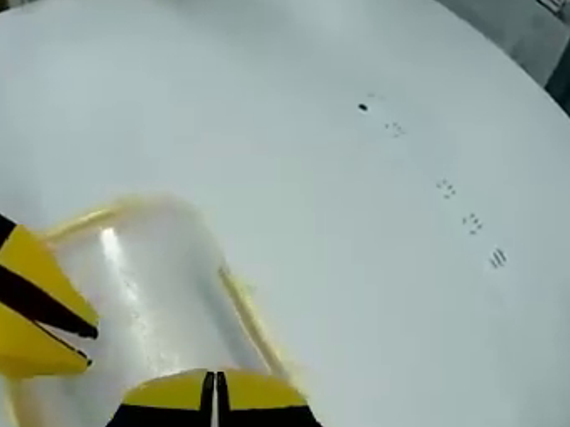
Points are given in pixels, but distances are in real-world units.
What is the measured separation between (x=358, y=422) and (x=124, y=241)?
0.658ft

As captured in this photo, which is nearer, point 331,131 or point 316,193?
point 316,193

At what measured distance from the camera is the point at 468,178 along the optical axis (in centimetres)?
35.0

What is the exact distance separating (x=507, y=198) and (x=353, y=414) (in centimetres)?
29.8

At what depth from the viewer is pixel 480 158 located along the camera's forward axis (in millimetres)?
380

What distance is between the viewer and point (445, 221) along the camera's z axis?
1.000ft

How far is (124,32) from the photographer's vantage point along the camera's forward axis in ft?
1.277

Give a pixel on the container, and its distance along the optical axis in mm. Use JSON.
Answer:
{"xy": [136, 278], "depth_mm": 216}

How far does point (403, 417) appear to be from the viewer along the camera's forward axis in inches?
7.91

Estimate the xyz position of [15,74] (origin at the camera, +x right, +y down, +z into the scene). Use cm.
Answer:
(-31.4, -17.4, 31.2)

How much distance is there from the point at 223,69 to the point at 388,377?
337 mm

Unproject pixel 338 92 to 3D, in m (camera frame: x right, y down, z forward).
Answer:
(0.064, -0.133, 0.381)

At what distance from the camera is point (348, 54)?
0.444 m

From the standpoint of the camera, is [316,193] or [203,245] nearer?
[203,245]

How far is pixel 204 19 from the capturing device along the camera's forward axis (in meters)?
0.437

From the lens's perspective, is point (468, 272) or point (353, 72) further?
point (353, 72)

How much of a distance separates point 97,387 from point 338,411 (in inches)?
5.83

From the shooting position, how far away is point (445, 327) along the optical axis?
245 millimetres
